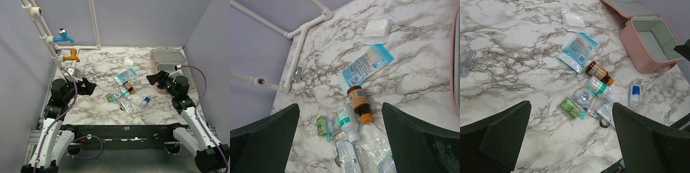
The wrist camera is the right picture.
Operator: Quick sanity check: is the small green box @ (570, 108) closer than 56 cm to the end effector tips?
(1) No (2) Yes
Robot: 2
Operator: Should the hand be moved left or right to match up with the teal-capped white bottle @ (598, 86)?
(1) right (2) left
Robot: 1
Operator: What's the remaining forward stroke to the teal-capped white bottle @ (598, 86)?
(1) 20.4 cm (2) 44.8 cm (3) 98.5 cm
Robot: 1
